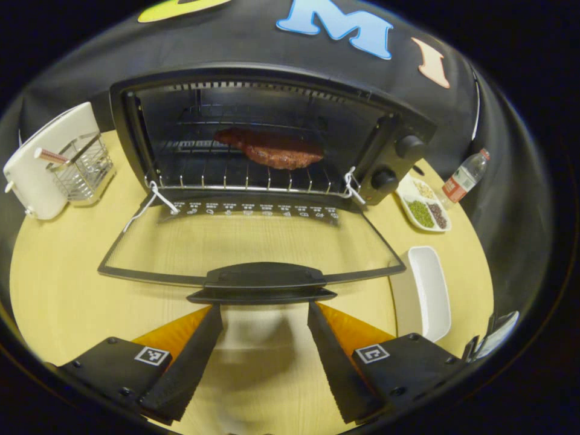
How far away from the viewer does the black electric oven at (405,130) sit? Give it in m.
0.164 m from the camera.
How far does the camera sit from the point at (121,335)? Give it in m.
About 0.103 m from the camera.
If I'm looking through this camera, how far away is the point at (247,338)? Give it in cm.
Roughly 14.9 cm.
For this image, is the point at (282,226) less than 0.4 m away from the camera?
Yes.
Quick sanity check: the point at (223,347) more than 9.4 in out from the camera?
No.
